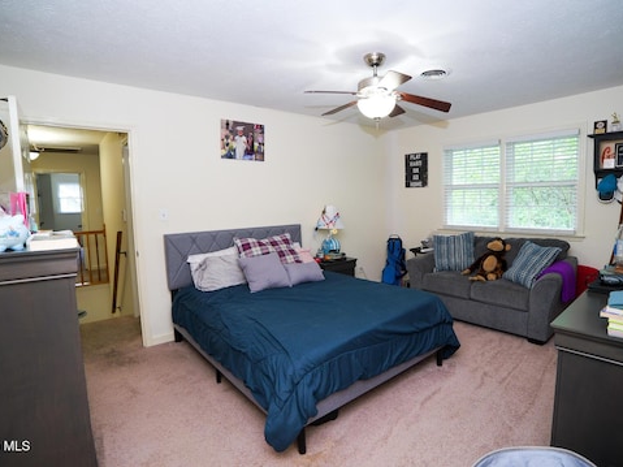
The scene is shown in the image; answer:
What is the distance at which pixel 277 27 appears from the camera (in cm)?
223

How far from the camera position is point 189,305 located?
323 cm

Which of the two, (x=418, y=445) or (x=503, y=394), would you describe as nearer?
(x=418, y=445)

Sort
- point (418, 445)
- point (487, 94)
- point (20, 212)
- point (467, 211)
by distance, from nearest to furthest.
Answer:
point (20, 212) < point (418, 445) < point (487, 94) < point (467, 211)

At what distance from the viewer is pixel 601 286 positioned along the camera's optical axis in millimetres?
1834

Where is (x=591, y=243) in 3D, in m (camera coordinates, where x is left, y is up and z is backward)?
(-3.04, -0.11, -3.53)

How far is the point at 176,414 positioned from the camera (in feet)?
8.10

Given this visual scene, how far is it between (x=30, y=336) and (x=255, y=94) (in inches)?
114

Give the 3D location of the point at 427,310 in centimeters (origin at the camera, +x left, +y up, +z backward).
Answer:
(-92, -60, -269)

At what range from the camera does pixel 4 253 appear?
4.36 feet

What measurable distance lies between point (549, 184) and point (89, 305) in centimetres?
613

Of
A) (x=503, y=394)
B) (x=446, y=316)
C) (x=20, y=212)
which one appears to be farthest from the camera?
(x=446, y=316)

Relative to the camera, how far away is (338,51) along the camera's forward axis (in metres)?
2.54

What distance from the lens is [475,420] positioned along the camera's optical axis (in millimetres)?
2135

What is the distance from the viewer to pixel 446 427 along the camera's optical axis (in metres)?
2.10

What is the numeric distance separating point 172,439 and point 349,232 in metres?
3.43

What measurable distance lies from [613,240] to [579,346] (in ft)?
9.46

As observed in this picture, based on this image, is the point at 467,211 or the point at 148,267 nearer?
the point at 148,267

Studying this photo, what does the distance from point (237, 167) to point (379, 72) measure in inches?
74.5

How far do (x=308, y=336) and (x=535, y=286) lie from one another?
2362 mm

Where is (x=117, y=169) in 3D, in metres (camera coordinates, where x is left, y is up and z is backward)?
(2.47, 0.83, -4.84)

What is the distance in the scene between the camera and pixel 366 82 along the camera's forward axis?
2.47m
